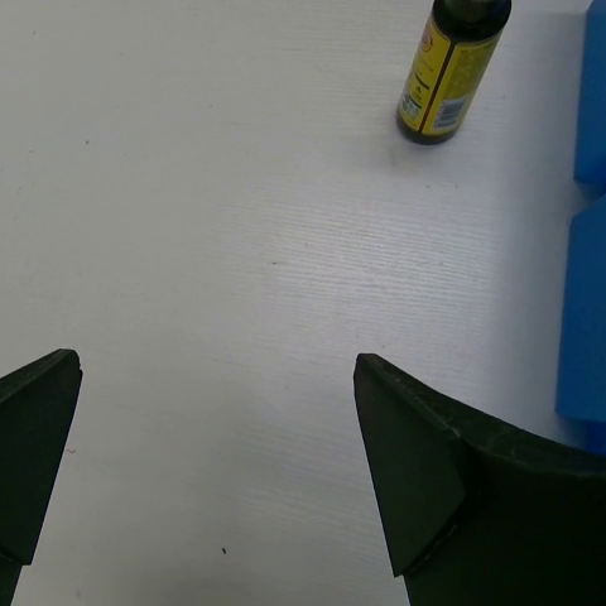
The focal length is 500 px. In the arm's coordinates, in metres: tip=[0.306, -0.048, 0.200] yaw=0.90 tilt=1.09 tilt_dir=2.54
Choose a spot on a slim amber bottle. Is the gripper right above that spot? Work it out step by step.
Slim amber bottle: at (463, 28)
Going straight down, the gripper lands at: (262, 388)
Offset right in the picture ~ 0.110 m
Offset up in the picture ~ 0.169 m
Picture right, in the arm's axes = (cos(yaw), sin(yaw)) = (cos(0.90), sin(0.90)) = (0.622, 0.783)
Picture up, in the arm's axes = (-sin(yaw), cos(yaw)) = (-0.783, 0.622)
Move = offset right * picture right + offset up * picture up = 0.110 * (0.622, 0.783) + 0.169 * (-0.783, 0.622) = (-0.064, 0.191) m
Goal = tip + move = (0.306, -0.048) + (-0.064, 0.191) = (0.242, 0.143) m
Distance to move = sqrt((-0.064)**2 + 0.191**2) = 0.201 m
Lined up (within 0.02 m)? 0.201 >= 0.02, so no
